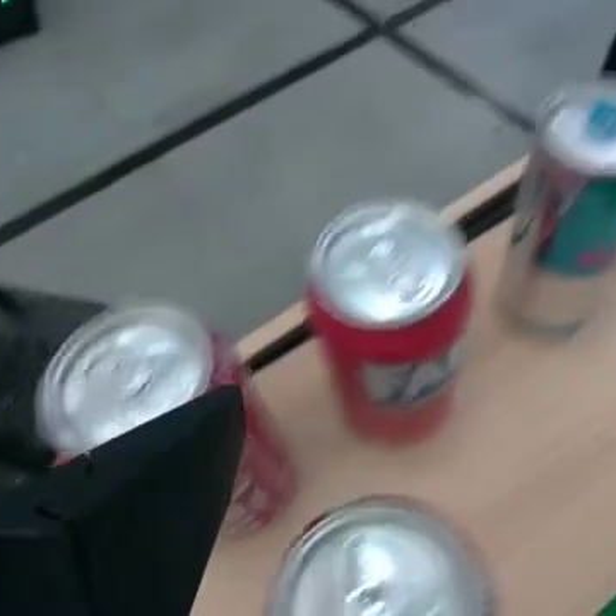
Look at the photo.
> If one sentence says the silver can seen at (611, 130) is not left of centre and another says the silver can seen at (611, 130) is not right of centre, which sentence is correct, the second or the first?
A) the first B) the second
A
> With image rows numbered from the top starting at zero, is the row number of the silver can seen at (611, 130) smaller than that of the red Coca-Cola can seen at (390, 276)?
A) no B) yes
B
> If x-coordinates increased from the right edge toward the left edge, would the silver can seen at (611, 130) have a higher x-coordinate than the red Coca-Cola can seen at (390, 276)?
A) no B) yes
A
